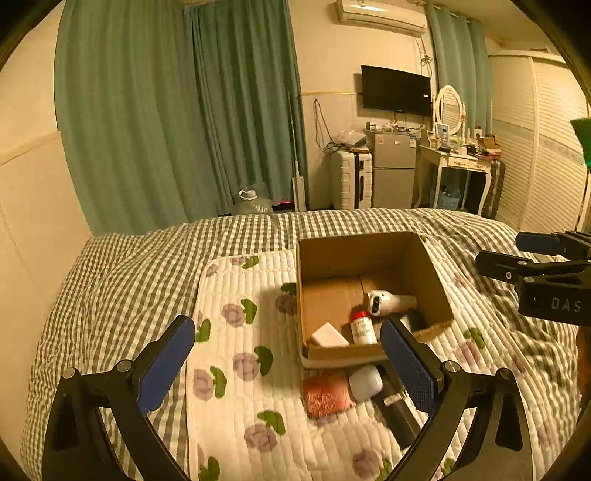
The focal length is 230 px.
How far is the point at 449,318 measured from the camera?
0.819 ft

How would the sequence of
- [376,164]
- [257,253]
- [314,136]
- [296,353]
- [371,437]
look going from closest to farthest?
[371,437]
[296,353]
[257,253]
[376,164]
[314,136]

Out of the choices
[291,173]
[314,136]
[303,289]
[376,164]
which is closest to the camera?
[303,289]

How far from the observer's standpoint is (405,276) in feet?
1.301

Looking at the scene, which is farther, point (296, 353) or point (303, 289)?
point (303, 289)

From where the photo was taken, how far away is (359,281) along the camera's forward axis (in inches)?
16.69

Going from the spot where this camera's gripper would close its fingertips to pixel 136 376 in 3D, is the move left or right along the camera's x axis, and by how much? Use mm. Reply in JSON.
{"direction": "left", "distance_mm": 52}

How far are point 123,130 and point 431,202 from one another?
7.993 feet

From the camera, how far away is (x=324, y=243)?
0.371 meters

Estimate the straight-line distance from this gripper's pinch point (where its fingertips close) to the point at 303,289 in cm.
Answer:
29.7

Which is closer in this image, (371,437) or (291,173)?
(371,437)

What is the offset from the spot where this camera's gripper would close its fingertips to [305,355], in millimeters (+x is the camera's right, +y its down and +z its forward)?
(24, 92, 130)

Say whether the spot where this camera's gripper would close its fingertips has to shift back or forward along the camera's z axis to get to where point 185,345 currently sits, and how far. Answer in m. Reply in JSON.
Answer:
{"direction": "back", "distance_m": 0.038}

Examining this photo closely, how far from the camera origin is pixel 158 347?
7.5cm

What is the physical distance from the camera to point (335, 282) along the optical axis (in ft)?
1.404

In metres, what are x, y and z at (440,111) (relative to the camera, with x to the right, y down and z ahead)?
(1.483, -1.372, 1.498)

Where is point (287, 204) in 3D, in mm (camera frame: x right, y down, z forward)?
(4, -498, 2305)

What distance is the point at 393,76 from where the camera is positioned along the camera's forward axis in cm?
140.6

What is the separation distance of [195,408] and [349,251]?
0.339m

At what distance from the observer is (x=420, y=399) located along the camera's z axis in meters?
0.061

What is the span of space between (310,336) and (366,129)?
1.933m

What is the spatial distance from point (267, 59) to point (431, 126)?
1682 mm

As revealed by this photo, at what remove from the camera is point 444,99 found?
1416mm

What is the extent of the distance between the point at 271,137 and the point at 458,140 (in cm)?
185.4

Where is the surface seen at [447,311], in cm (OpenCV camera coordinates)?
(22.8, 8.2, 25.7)

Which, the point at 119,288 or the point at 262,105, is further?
the point at 262,105

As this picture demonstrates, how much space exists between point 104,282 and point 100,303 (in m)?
0.058
